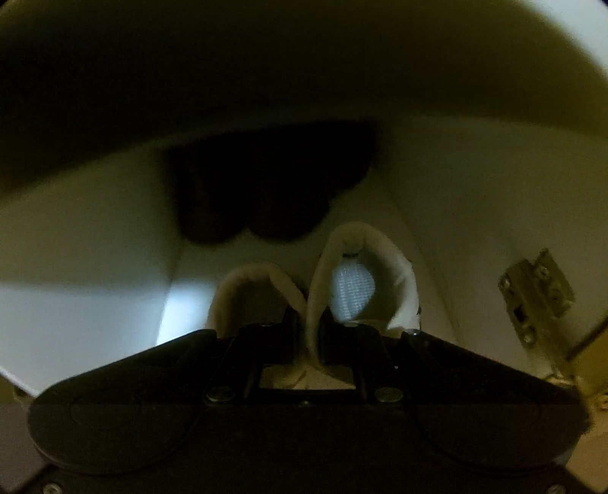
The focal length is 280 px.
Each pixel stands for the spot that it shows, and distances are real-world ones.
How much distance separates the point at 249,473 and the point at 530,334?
14.2cm

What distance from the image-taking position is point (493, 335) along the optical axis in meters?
0.143

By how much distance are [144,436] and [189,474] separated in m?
0.013

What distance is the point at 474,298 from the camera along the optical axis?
167 mm

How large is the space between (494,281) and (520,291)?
29 millimetres

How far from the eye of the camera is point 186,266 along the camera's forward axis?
280 mm

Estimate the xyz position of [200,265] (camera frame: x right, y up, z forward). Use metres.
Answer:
(-0.114, -0.016, 0.282)

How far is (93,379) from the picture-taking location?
5.1cm

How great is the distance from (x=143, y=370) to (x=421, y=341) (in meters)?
0.080

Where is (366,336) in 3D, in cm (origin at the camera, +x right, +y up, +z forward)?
(1.8, -2.7, 8.5)

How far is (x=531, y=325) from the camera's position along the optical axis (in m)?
0.106

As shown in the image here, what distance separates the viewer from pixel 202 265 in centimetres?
28.2

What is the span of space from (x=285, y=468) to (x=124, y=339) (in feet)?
0.647

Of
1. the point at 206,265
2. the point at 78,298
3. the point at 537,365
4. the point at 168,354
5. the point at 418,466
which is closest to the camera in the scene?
the point at 418,466

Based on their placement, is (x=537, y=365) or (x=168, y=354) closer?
(x=168, y=354)

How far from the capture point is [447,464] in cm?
3.6

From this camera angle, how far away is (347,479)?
36mm

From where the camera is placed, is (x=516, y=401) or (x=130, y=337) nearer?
(x=516, y=401)

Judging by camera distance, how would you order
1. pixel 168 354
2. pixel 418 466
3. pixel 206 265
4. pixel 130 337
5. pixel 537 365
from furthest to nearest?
pixel 206 265
pixel 130 337
pixel 537 365
pixel 168 354
pixel 418 466

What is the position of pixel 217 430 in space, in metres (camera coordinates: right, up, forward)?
(-0.018, -0.036, 0.046)

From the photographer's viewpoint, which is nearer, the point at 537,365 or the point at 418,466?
the point at 418,466

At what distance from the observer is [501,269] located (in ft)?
0.447
